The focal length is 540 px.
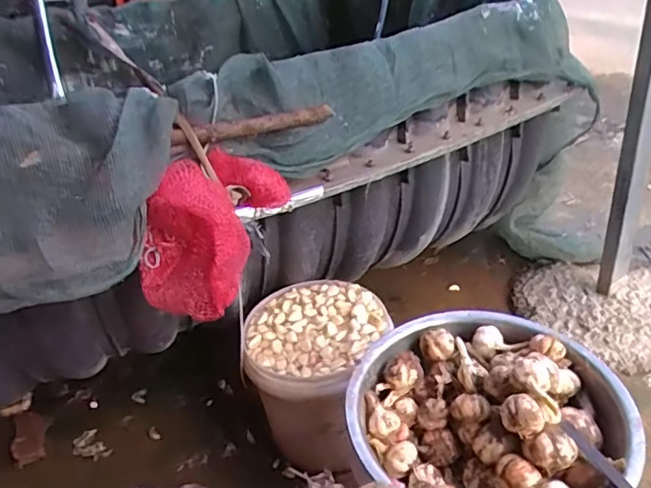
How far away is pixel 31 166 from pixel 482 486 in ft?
2.170

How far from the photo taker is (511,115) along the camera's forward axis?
1005mm

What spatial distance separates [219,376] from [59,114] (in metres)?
0.673

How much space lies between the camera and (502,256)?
57.68 inches

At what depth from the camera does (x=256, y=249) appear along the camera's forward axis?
82.1 centimetres

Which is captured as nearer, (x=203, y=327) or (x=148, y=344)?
(x=148, y=344)

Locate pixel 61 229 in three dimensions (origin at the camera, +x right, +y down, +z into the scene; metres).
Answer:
(-0.332, -0.018, 0.681)

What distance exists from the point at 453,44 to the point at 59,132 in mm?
627

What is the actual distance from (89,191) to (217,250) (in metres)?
0.170

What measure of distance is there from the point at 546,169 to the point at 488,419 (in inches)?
34.93

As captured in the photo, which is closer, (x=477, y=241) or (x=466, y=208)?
(x=466, y=208)

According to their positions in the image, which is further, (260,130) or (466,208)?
(466,208)

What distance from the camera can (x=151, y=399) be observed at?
47.12 inches

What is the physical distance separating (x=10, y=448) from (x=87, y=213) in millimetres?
720

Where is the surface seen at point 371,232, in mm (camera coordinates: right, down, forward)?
(89, -23, 1047)

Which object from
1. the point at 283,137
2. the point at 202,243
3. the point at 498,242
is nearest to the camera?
the point at 202,243

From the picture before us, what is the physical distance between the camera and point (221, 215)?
688mm

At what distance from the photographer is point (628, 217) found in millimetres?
1125

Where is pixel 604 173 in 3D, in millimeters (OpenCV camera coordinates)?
(937, -238, 1821)

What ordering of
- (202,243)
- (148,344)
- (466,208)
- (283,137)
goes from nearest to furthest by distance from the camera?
(202,243)
(283,137)
(148,344)
(466,208)

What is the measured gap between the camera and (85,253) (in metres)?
0.691

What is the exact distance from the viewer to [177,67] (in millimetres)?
1743

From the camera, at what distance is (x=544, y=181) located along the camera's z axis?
4.432 feet
